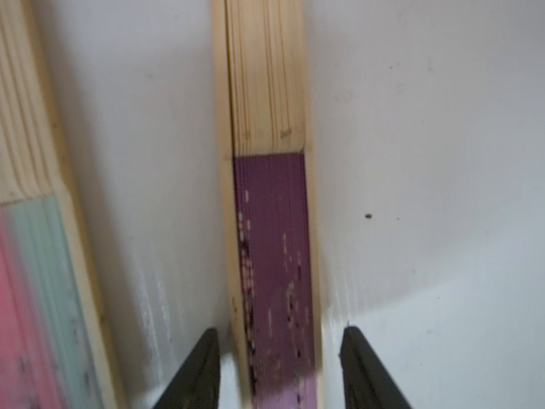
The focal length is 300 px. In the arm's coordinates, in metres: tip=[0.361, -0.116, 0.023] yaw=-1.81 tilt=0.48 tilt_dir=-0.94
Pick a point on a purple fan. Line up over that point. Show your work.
Purple fan: pixel (271, 263)
Going straight down, the gripper lands at: (277, 349)
Error right in the image ≈ -0.003 m
Error up in the image ≈ 0.027 m
Image right, in the arm's axes = (cos(yaw), sin(yaw)) = (cos(-1.81), sin(-1.81)) = (-0.237, -0.972)
Image up, in the arm's axes = (-sin(yaw), cos(yaw)) = (0.972, -0.237)
Move = error right * image right + error up * image up = -0.003 * (-0.237, -0.972) + 0.027 * (0.972, -0.237) = (0.027, -0.003) m
Target = tip + move = (0.361, -0.116) + (0.027, -0.003) = (0.388, -0.119) m
Distance to move = sqrt(0.027^2 + (-0.003)^2) = 0.027 m
Lined up before the move (within 0.02 m)? 0.027 >= 0.02, so no
